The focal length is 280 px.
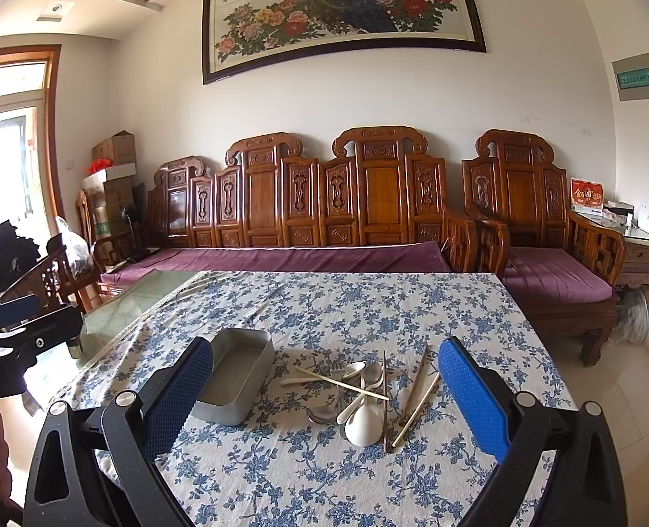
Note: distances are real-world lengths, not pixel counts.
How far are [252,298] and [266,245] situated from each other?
889 mm

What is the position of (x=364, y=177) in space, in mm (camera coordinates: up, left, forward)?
(467, -216, 1448)

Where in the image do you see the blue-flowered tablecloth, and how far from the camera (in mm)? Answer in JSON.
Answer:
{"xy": [318, 478], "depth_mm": 287}

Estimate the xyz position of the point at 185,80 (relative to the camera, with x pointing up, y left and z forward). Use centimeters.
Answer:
(134.3, 102.2, 153.0)

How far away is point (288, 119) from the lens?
1.50 metres

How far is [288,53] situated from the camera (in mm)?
1327

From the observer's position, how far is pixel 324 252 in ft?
4.69

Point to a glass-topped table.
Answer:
[146, 302]

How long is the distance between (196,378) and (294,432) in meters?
0.34

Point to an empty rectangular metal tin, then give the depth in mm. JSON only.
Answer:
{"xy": [233, 374], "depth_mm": 493}

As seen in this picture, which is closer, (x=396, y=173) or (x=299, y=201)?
(x=396, y=173)

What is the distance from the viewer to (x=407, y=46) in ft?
3.84

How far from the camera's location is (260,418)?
0.40 metres

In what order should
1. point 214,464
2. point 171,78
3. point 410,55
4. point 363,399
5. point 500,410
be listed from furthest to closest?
point 171,78 > point 410,55 > point 363,399 > point 214,464 > point 500,410

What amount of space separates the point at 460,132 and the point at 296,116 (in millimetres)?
951

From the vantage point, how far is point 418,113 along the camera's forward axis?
1317 millimetres

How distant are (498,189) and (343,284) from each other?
108.6 cm

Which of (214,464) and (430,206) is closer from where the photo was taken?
(214,464)

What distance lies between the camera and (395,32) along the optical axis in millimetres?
1142

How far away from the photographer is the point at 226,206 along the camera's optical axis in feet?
5.52
